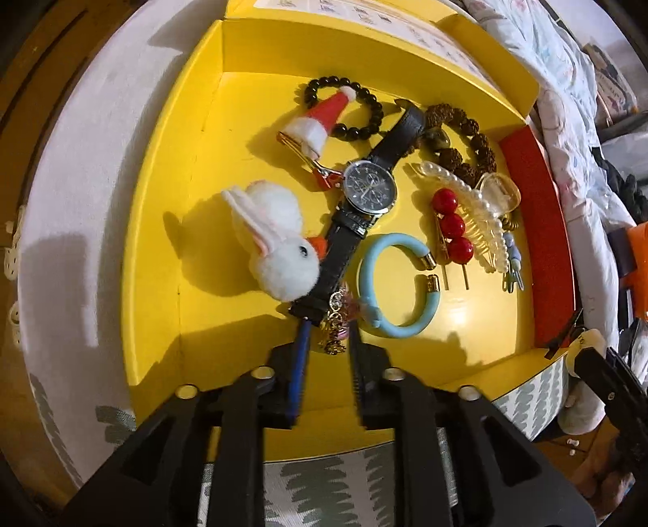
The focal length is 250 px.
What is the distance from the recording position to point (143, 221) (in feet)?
0.257

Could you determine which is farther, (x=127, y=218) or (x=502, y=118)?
(x=502, y=118)

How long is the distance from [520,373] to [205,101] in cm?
30.0

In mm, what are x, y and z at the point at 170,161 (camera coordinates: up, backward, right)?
(49, -97, -75)

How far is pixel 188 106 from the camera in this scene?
10.2 centimetres

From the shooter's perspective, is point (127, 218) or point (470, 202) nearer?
point (127, 218)

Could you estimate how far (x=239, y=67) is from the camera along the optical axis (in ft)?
0.485

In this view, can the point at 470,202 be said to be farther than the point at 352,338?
Yes

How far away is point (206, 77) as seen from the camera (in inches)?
4.53

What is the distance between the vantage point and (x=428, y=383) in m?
0.151

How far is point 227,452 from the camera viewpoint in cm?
4.3

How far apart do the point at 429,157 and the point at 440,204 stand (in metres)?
0.051

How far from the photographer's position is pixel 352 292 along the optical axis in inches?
5.71

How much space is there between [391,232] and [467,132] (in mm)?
158

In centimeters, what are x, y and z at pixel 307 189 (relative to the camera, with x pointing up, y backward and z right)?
(4.6, -14.9, -1.1)

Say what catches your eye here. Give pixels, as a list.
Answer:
- small gold chain-like charm (334, 324)
- black bead bracelet (365, 106)

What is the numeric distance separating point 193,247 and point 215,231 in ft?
0.051

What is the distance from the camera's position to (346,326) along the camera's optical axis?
128mm
